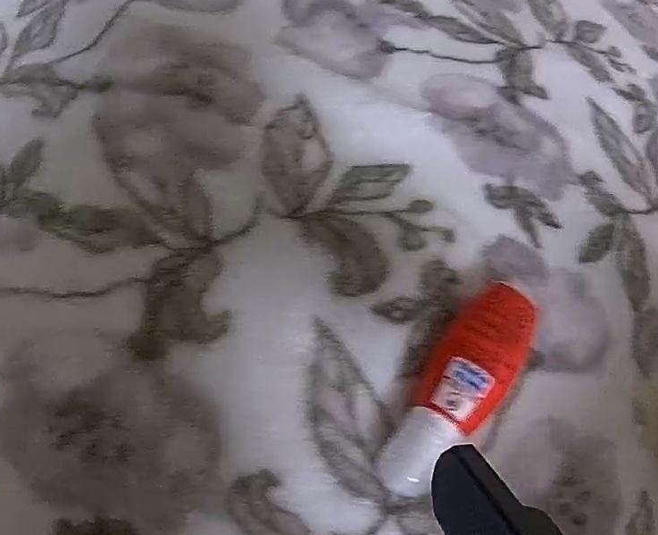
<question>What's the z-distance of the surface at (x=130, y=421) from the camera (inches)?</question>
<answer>6.0 inches.</answer>
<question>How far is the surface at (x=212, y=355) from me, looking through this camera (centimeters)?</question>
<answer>16.5 centimeters.</answer>
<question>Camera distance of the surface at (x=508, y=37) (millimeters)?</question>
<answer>256 millimeters.</answer>
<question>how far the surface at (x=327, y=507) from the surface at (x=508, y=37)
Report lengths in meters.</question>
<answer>0.234 meters.</answer>
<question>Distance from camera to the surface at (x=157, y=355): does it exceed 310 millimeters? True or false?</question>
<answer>False.</answer>
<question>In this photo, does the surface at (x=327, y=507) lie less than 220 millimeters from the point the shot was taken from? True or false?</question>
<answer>True.</answer>
